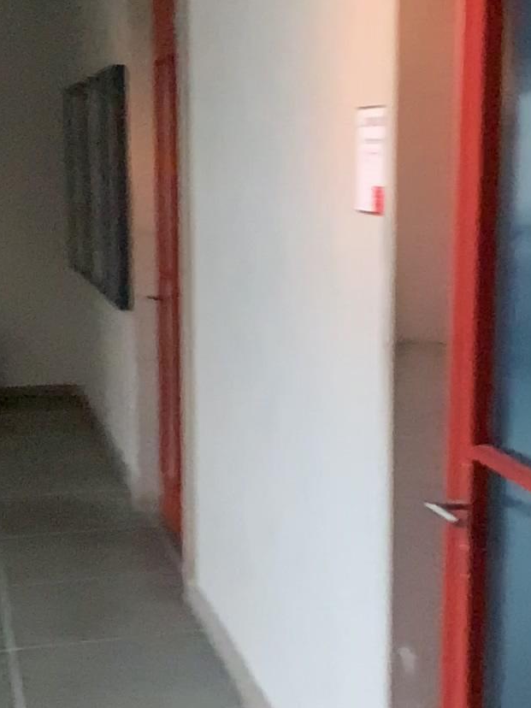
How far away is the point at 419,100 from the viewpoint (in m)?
2.57

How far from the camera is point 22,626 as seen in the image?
4.64m

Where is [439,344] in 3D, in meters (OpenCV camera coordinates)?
(0.32, -0.02, 2.51)

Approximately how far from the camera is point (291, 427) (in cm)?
357

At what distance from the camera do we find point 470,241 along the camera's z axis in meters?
2.43

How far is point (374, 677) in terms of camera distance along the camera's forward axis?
9.57 ft

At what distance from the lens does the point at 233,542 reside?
4.36m

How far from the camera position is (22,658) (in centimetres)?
435

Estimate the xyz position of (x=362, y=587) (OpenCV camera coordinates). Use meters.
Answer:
(0.21, 0.51, 2.97)

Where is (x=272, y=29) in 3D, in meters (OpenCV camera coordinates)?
(0.02, -0.87, 3.66)

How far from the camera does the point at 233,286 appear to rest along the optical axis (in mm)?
4274

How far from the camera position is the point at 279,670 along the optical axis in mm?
3741
